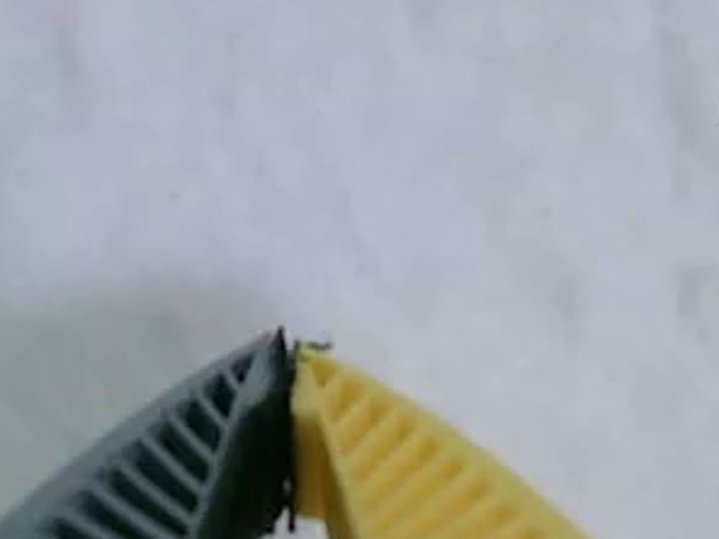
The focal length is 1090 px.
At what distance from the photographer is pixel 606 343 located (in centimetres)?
14.2

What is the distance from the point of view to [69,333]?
0.477 feet

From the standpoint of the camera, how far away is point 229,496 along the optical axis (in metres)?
0.105

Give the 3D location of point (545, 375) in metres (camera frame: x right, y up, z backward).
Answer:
(0.024, -0.014, -0.142)

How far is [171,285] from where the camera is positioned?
5.72 inches

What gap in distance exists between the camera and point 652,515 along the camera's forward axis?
0.461ft

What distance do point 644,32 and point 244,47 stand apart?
2.13 inches

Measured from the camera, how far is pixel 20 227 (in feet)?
0.482

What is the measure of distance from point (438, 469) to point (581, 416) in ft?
0.129

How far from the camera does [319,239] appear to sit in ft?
0.476

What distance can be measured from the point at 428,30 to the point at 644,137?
3.2 cm

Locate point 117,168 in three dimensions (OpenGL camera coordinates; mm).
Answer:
(-33, 14, -147)

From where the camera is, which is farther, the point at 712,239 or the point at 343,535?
the point at 712,239

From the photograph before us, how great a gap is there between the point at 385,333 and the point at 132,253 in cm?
3.5

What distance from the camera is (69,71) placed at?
148mm

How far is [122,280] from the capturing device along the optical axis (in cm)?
14.6

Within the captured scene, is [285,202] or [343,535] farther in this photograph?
[285,202]

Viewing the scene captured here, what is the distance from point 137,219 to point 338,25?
0.038m

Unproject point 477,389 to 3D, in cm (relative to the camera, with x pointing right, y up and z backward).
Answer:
(1.5, -1.5, -14.3)

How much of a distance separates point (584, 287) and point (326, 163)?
0.038m
